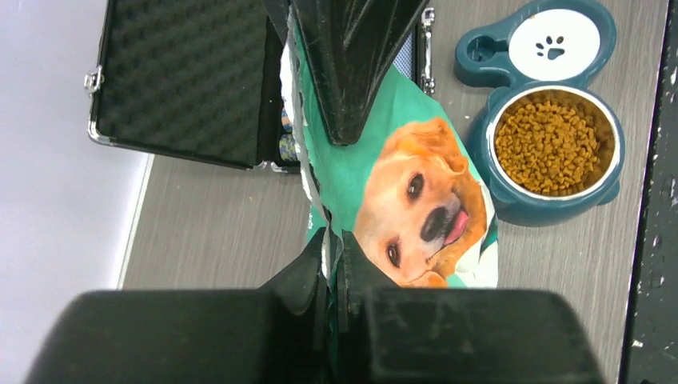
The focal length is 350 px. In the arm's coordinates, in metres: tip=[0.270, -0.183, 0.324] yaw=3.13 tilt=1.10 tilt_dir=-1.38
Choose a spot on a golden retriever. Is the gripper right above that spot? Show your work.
Golden retriever: pixel (422, 214)
Going straight down, the gripper lands at: (425, 249)
Offset right in the image ~ 0.033 m
Offset up in the image ~ 0.012 m
Image right, in the arm's axes = (cos(yaw), sin(yaw)) = (cos(3.13), sin(3.13)) = (-1.000, 0.012)
Image up, in the arm's axes = (-sin(yaw), cos(yaw)) = (-0.012, -1.000)
Move = offset right * image right + offset up * image up = 0.033 * (-1.000, 0.012) + 0.012 * (-0.012, -1.000) = (-0.033, -0.012) m
New position = tip + move = (0.270, -0.183) + (-0.033, -0.012) = (0.237, -0.195) m
Length of the move = sqrt((-0.033)**2 + (-0.012)**2) = 0.035 m
Lined up (within 0.02 m)? 0.035 >= 0.02, so no
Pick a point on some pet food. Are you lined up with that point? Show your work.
Pet food: pixel (554, 142)
Going straight down, the gripper lands at: (425, 249)
Offset right in the image ~ 0.143 m
Offset up in the image ~ 0.108 m
Image right, in the arm's axes = (cos(yaw), sin(yaw)) = (cos(3.13), sin(3.13)) = (-1.000, 0.012)
Image up, in the arm's axes = (-sin(yaw), cos(yaw)) = (-0.012, -1.000)
Move = offset right * image right + offset up * image up = 0.143 * (-1.000, 0.012) + 0.108 * (-0.012, -1.000) = (-0.144, -0.106) m
New position = tip + move = (0.270, -0.183) + (-0.144, -0.106) = (0.126, -0.289) m
Length of the move = sqrt((-0.144)**2 + (-0.106)**2) = 0.179 m
Lined up (within 0.02 m)? 0.179 >= 0.02, so no
